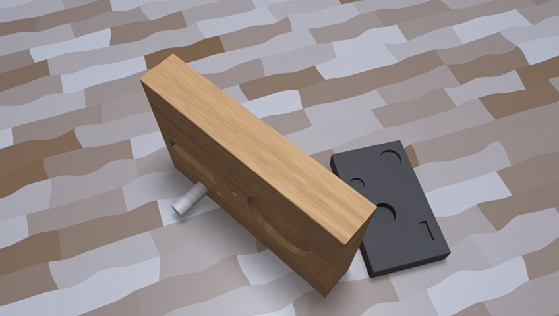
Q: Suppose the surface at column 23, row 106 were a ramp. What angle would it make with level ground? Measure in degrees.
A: 0 degrees
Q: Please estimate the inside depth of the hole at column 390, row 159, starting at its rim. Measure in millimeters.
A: 3 mm
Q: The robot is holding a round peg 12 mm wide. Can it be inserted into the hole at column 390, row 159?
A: yes
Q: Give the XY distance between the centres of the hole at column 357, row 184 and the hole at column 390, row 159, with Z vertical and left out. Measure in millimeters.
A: 37 mm
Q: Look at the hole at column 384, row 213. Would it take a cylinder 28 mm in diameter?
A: no
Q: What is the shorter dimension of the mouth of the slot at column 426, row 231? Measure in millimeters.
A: 6 mm
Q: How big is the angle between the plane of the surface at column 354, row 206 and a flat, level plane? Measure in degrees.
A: 0 degrees
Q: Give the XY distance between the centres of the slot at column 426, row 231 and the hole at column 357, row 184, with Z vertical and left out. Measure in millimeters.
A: 62 mm
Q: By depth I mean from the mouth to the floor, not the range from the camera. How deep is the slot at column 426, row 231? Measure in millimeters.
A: 3 mm
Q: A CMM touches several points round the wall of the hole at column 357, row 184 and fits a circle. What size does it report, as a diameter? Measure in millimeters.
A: 12 mm
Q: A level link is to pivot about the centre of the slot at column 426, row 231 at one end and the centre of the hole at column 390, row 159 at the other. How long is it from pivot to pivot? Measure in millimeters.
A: 65 mm
